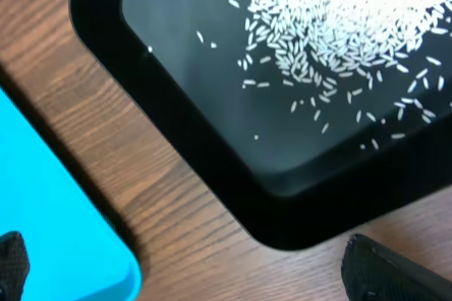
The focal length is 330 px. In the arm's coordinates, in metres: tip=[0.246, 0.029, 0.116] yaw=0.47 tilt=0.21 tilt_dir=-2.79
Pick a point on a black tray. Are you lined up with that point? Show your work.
Black tray: pixel (295, 203)
Spot straight below the gripper: (226, 110)
Offset right in the picture ≈ 0.048 m
Offset up in the picture ≈ -0.058 m
Picture right, in the arm's axes = (cos(yaw), sin(yaw)) = (cos(0.47), sin(0.47)) = (0.892, 0.453)
Picture up, in the arm's axes = (-sin(yaw), cos(yaw)) = (-0.453, 0.892)
Move = offset right * picture right + offset up * picture up = 0.048 * (0.892, 0.453) + (-0.058) * (-0.453, 0.892) = (0.069, -0.030) m
Goal = tip + move = (0.246, 0.029) + (0.069, -0.030) = (0.315, -0.001) m
Length of the move = sqrt(0.069^2 + (-0.030)^2) = 0.075 m
Lined up (within 0.02 m)? 0.075 >= 0.02, so no
